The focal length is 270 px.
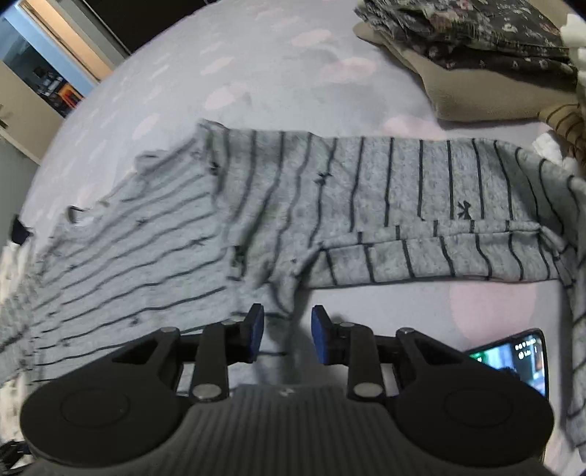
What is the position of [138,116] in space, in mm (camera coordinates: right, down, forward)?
(-305, -262, 440)

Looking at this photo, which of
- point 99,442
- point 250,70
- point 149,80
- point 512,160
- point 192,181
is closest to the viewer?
point 99,442

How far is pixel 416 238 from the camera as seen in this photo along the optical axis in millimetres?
167

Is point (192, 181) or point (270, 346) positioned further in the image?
point (192, 181)

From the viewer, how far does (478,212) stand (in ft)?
0.528

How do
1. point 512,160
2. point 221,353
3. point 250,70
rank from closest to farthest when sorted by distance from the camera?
point 221,353 < point 512,160 < point 250,70

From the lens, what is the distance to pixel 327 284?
0.588 feet

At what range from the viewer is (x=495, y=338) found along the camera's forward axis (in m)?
0.127

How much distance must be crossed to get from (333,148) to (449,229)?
12.1 cm

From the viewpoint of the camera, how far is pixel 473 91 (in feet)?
0.534

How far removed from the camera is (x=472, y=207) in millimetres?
165

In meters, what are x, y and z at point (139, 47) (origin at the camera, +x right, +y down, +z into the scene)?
(-1.192, -1.576, 1.469)

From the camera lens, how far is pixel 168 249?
23.7 centimetres

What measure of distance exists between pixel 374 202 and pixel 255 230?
0.298 ft

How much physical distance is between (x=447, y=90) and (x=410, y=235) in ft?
0.417

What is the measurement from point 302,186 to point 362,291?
0.307 feet

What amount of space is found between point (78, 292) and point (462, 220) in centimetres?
41.5

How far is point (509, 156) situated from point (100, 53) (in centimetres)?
248.4

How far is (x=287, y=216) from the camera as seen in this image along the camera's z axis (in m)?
0.205

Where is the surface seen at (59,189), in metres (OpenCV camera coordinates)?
(-0.592, -0.150, 0.501)

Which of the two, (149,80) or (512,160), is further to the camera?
(149,80)

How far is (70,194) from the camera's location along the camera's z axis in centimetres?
43.8

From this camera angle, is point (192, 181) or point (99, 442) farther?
point (192, 181)
